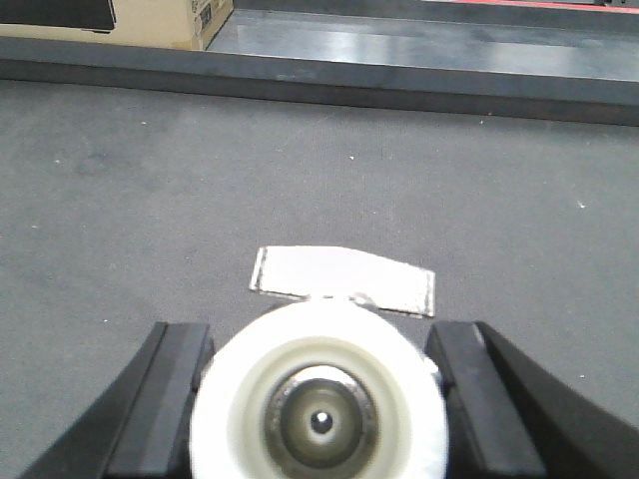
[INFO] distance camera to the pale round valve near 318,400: 0.09 m.
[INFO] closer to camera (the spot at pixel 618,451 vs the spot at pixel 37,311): The spot at pixel 618,451.
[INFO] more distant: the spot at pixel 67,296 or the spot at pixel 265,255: The spot at pixel 67,296.
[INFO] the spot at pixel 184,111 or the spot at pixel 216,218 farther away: The spot at pixel 184,111.
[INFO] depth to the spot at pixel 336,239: 0.61 m.
